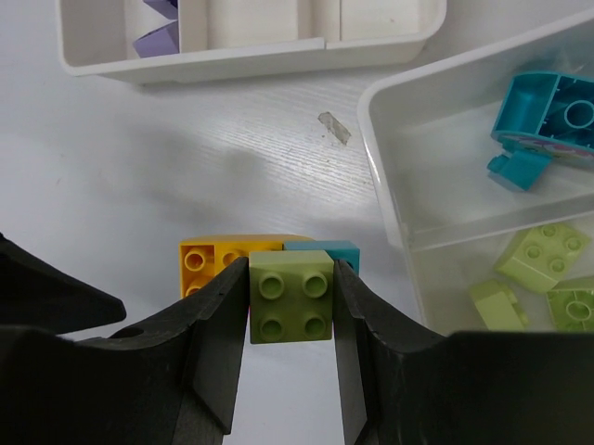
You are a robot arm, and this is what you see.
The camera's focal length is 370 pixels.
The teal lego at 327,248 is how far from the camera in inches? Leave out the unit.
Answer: 6.1
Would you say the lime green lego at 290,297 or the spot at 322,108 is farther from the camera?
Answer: spot at 322,108
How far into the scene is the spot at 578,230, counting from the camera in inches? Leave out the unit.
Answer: 9.4
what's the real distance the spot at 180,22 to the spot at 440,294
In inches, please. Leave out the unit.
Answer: 10.9
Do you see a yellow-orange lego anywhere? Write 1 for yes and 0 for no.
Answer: 1
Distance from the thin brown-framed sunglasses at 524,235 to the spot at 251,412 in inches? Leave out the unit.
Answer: Not visible.
